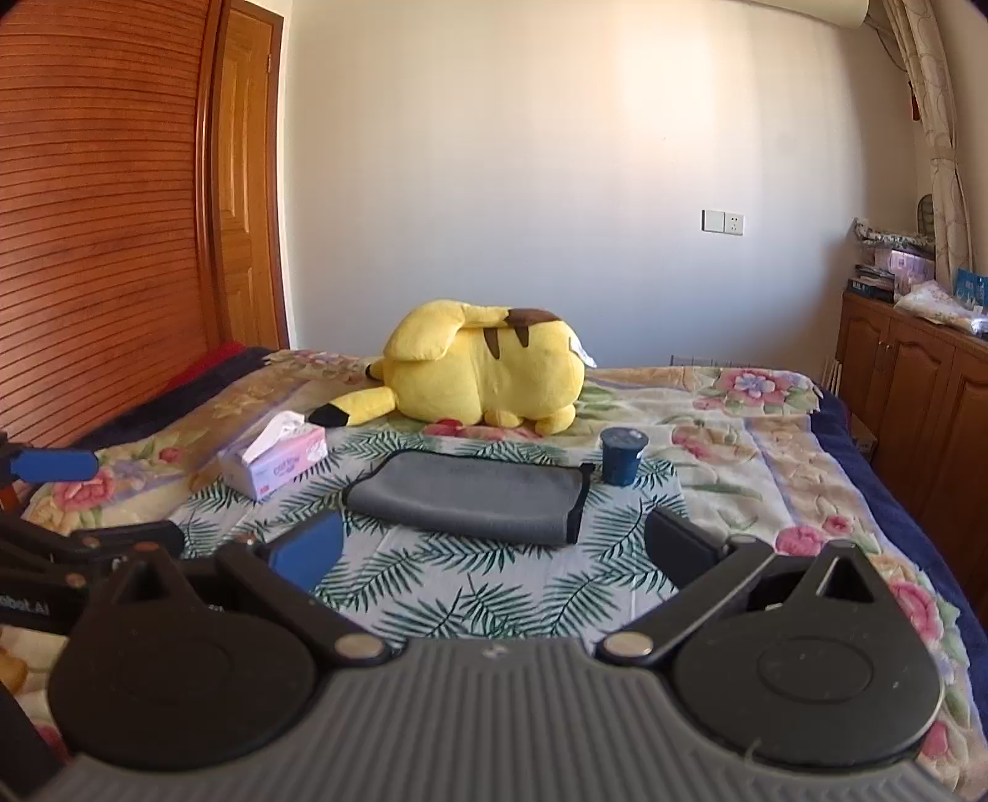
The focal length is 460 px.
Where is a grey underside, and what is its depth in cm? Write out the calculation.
Pixel: (512, 502)
Edge pixels: (355, 484), (572, 508)
Span in the image = sqrt((572 - 355)^2 + (508 - 484)^2) = 218 px
Real span ≈ 27.8 cm
Depth = focal length * real span / span in the image = 460 * 27.8 / 218 = 58.7 cm
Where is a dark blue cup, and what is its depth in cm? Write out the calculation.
Pixel: (622, 443)
Edge pixels: (624, 427), (624, 485)
Span in the image = 485 - 427 = 58 px
Real span ≈ 8.1 cm
Depth = focal length * real span / span in the image = 460 * 8.1 / 58 = 64.2 cm
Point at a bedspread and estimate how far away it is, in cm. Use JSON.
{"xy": [753, 469], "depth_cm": 67.1}
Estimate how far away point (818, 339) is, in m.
1.542
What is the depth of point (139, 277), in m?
0.738
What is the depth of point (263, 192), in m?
1.706
